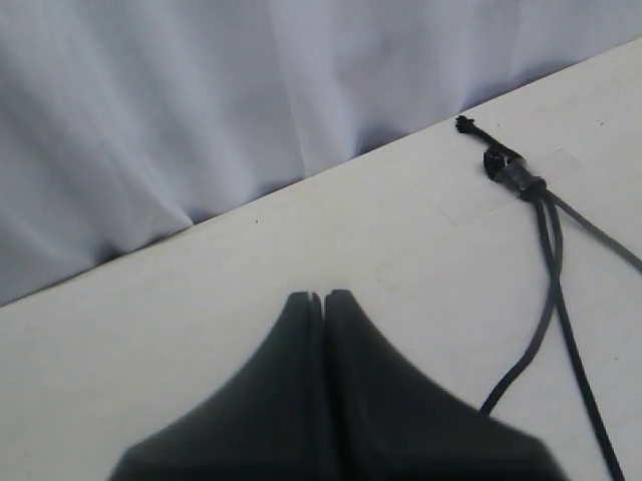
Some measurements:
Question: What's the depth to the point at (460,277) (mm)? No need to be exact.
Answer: The depth is 433 millimetres.

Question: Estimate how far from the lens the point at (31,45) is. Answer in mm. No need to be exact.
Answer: The depth is 328 millimetres.

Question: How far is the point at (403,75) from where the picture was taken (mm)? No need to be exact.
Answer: 501 millimetres or so.

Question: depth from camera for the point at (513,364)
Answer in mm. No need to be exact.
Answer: Roughly 379 millimetres from the viewpoint.

